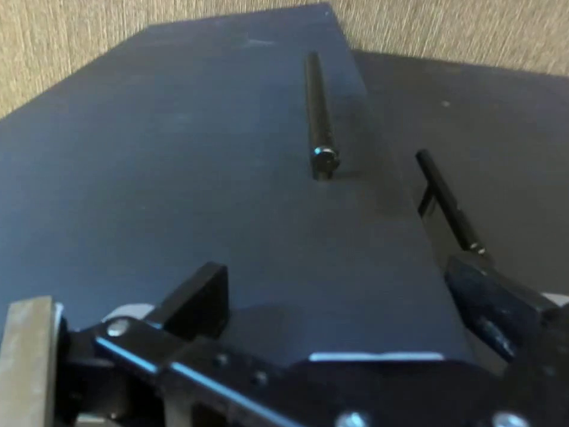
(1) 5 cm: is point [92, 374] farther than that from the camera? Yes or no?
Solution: yes
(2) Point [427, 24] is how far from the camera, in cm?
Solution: 82.2 cm
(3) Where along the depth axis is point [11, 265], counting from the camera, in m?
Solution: 0.178 m
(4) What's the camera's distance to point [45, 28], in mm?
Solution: 888 mm
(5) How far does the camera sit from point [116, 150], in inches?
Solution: 10.7 in
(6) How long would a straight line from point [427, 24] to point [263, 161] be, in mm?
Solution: 713 mm
